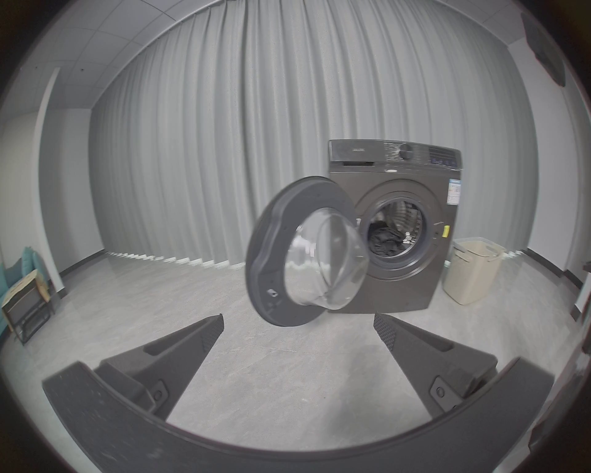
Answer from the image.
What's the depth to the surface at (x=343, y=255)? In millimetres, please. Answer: 396
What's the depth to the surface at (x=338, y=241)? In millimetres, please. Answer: 393
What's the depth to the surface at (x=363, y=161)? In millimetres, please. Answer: 522
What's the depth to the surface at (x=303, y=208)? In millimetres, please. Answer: 364
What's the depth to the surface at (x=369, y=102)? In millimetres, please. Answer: 807
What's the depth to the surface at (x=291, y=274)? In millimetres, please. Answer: 365
